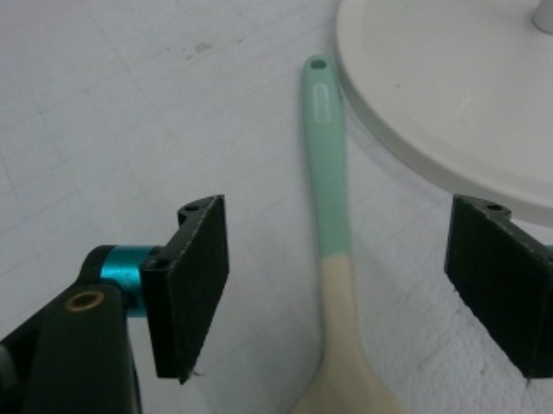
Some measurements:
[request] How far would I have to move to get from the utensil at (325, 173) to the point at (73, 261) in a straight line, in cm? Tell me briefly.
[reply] Close to 10.7 centimetres.
